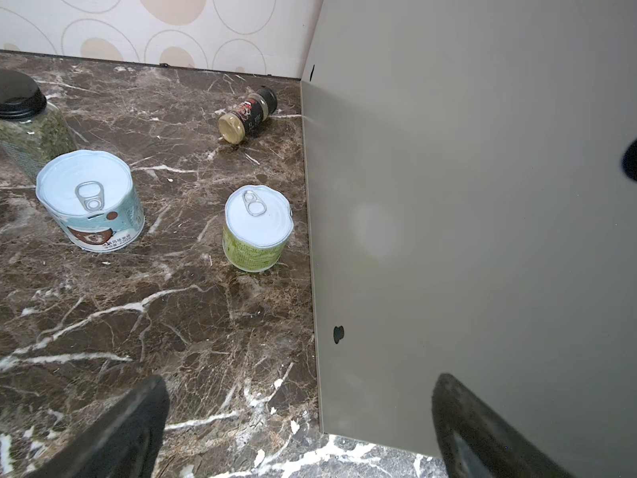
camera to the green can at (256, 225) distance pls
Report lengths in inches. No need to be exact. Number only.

11

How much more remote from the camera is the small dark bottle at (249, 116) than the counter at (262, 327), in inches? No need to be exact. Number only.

4

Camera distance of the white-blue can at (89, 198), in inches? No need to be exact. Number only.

9

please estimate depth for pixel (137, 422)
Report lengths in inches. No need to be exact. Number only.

3

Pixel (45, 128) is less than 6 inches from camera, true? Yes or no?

no

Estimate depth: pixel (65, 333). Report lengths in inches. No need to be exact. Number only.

9

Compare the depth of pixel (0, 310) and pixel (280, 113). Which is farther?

pixel (280, 113)

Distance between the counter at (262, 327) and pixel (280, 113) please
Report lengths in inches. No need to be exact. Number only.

14

